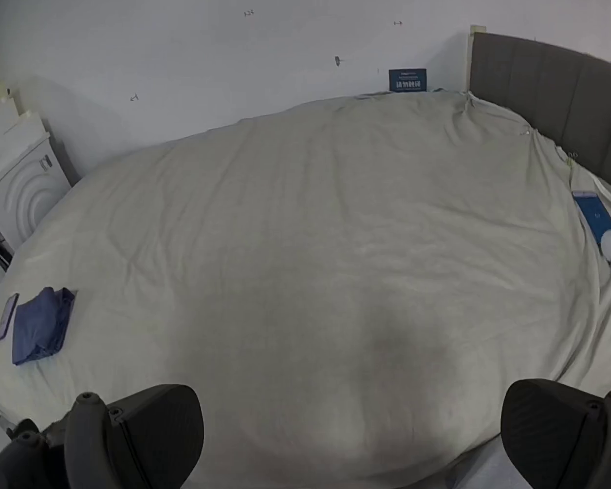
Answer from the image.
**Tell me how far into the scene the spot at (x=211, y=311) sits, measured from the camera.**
39.6 cm.

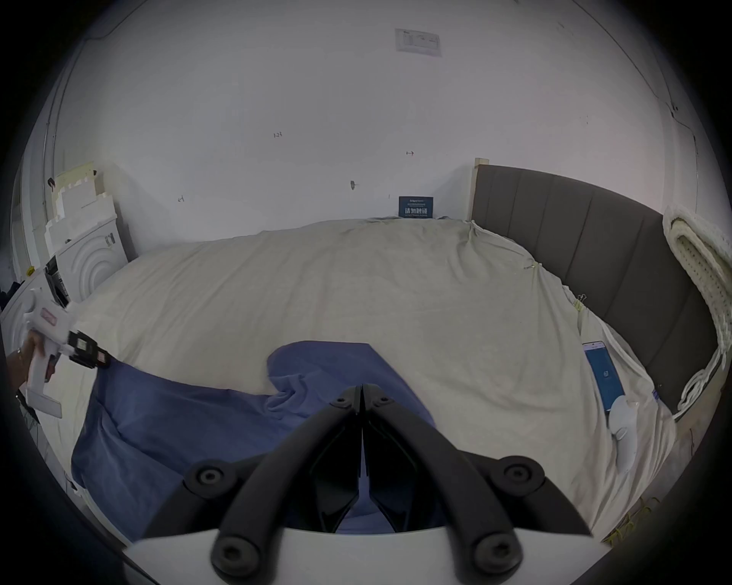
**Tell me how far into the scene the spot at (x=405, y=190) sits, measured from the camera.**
96.3 cm.

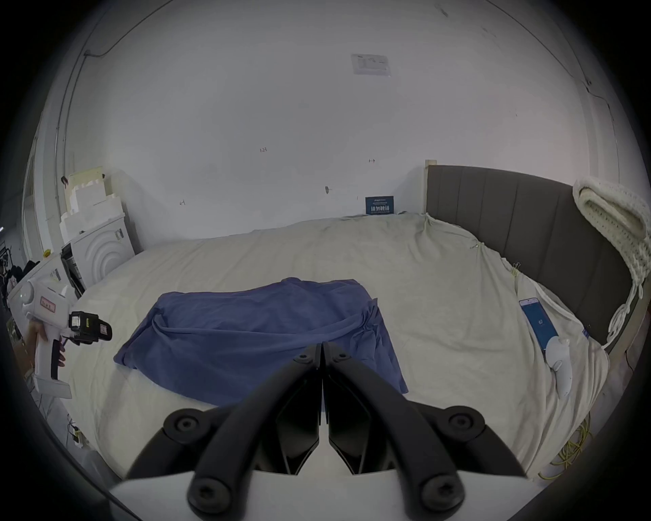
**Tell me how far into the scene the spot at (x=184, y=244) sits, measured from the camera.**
101.6 cm.

